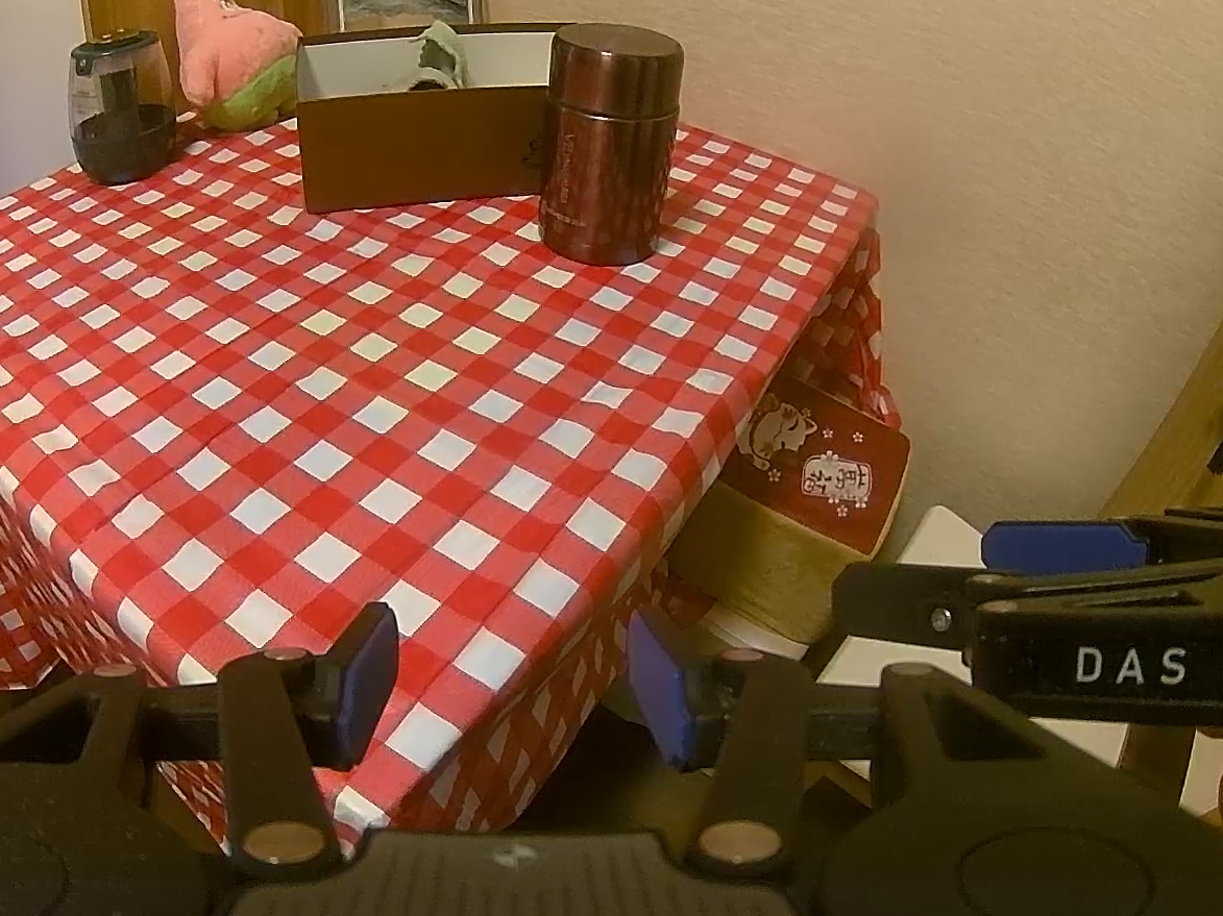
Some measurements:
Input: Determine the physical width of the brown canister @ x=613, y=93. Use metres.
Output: 0.107 metres wide.
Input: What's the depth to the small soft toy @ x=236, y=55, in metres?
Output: That's 0.788 metres.
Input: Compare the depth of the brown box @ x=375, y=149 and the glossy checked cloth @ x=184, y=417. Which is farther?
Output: I'd go with the brown box.
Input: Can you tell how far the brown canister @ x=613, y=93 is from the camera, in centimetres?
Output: Its depth is about 56.0 centimetres.
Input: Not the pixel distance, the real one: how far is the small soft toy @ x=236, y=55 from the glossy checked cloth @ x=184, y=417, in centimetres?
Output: 52.4 centimetres or so.
